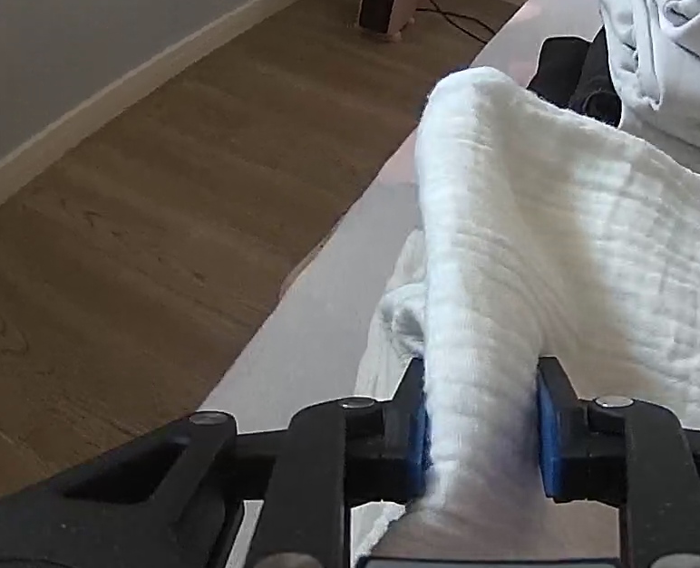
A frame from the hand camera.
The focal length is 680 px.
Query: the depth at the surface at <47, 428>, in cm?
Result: 77.9
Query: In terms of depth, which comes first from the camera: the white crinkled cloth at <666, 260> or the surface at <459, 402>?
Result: surface at <459, 402>
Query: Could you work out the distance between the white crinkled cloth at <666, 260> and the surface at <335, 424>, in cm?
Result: 11.1
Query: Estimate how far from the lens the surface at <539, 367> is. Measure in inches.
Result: 5.2
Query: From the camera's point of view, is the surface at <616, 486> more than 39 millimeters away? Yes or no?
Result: Yes.
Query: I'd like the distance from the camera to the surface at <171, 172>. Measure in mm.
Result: 1130
